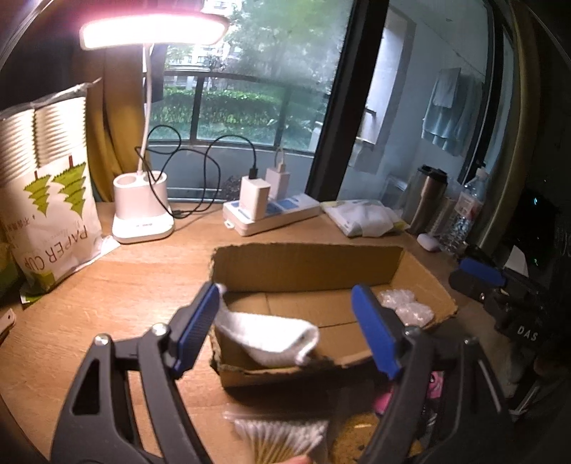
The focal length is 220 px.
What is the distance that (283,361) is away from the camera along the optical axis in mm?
122

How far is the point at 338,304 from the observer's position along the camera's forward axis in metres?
0.258

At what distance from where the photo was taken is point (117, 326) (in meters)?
0.160

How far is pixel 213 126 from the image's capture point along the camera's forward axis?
445 mm

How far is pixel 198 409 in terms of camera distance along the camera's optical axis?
0.125 m

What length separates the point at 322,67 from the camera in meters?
0.423

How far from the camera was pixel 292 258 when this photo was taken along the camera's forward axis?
23.9 centimetres

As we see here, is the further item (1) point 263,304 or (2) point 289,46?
(2) point 289,46

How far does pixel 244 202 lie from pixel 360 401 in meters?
0.309

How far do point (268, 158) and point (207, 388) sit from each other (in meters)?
0.509

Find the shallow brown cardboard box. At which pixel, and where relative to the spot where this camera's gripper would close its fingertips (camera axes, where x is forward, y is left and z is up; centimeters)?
(306, 262), offset (11.6, -2.6, -0.2)

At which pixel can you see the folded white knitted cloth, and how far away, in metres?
(271, 337), 0.125 metres

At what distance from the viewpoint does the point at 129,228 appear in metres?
0.267

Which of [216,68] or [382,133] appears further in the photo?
[382,133]

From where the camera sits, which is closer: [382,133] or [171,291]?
[171,291]

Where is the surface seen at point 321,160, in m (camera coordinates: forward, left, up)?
(0.544, -0.098, 0.181)

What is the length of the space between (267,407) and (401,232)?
1.563 ft

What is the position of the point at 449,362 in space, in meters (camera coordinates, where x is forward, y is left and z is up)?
(0.055, -0.064, -0.051)

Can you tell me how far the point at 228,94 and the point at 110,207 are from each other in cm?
34.3
